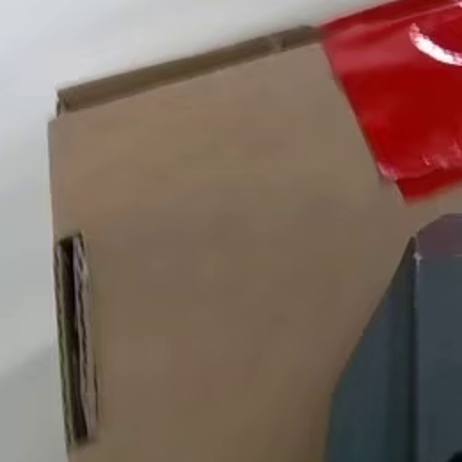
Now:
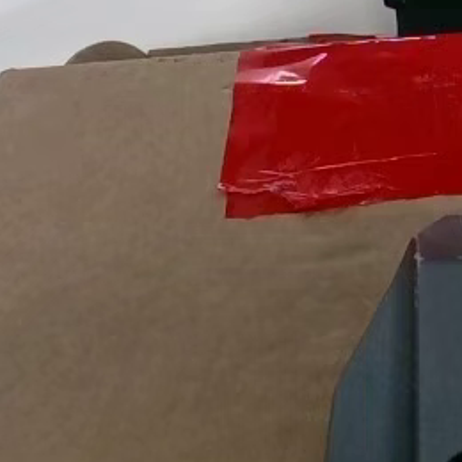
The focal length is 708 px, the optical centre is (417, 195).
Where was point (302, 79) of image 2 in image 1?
moved
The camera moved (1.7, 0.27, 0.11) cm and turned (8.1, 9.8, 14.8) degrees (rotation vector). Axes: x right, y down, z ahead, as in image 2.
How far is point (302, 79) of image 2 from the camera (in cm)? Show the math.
Same point in image 1: it moved, so can't triangulate
Estimated depth ≈ 12.9 cm
